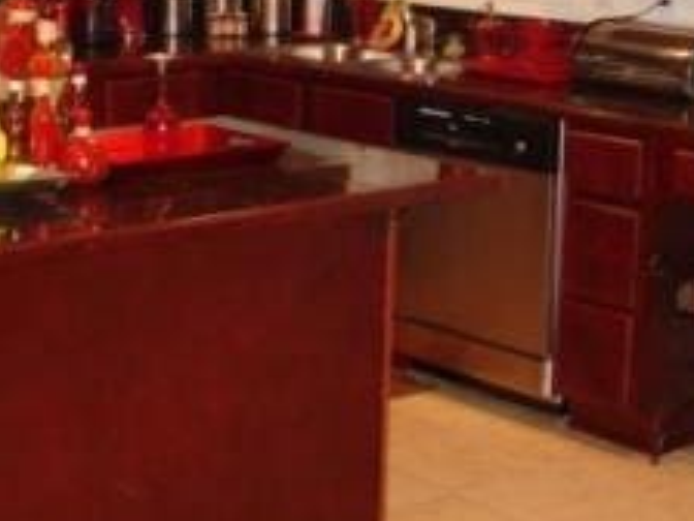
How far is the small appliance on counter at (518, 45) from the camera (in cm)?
539.8
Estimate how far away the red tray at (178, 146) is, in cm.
371.3
